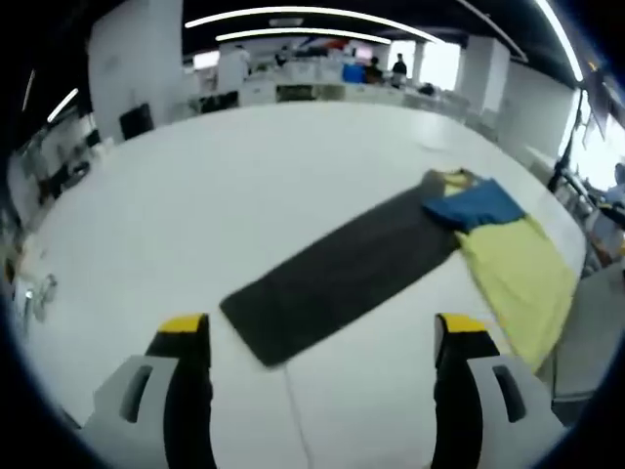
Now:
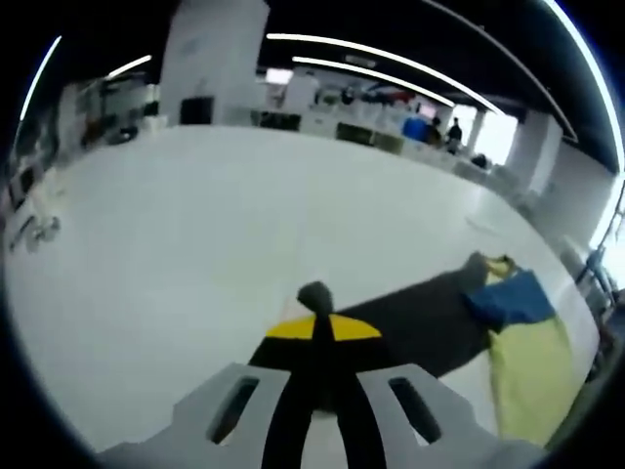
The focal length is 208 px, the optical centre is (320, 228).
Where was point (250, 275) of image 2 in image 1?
[230, 239]
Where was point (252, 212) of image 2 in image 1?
[216, 190]
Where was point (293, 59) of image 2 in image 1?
[217, 38]
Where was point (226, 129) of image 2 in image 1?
[169, 128]
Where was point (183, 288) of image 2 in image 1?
[180, 272]
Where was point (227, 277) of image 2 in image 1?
[212, 248]
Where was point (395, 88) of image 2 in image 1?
[327, 38]
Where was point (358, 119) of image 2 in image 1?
[296, 78]
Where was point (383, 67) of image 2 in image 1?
[310, 22]
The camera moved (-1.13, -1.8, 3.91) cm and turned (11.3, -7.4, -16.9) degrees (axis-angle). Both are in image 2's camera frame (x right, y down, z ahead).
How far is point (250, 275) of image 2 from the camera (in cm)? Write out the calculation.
In image 1: (230, 239)
Lens distortion: too large to triangulate
Depth by eye ≈ 22.1 cm
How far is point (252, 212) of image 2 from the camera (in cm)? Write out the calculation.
In image 1: (216, 190)
Lens distortion: too large to triangulate
Depth by eye ≈ 31.8 cm
